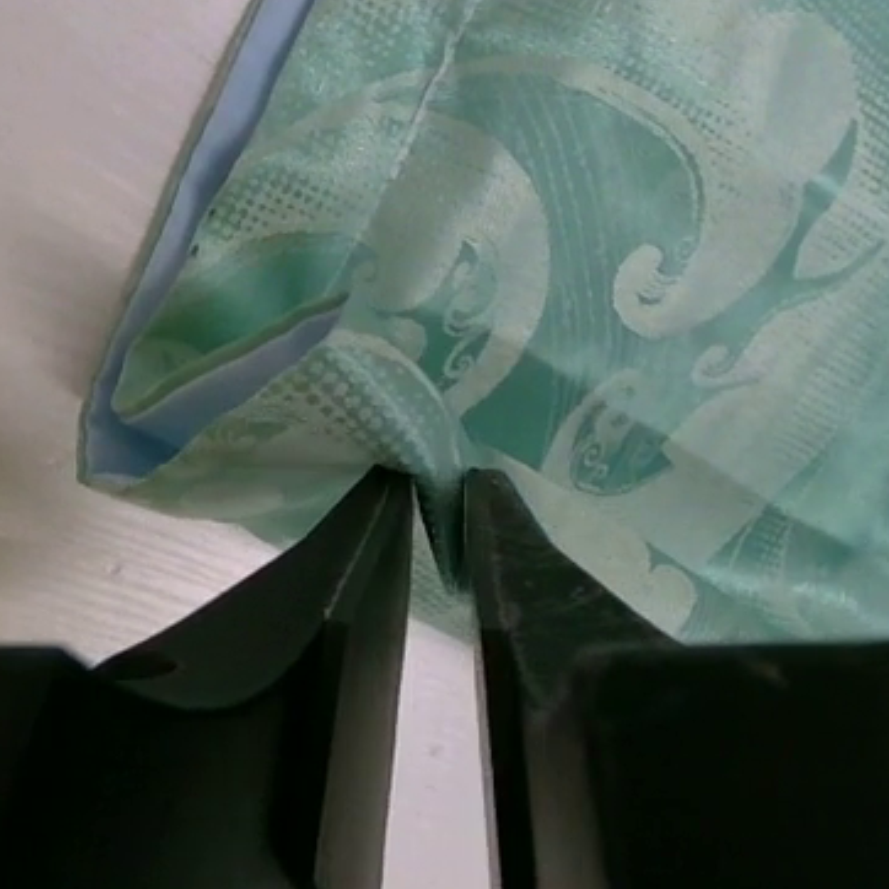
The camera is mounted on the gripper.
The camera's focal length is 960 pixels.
the cloth seen at (740,168) left/right of gripper: Right.
axial distance tip to the cloth seen at (740,168): 8.7 cm.
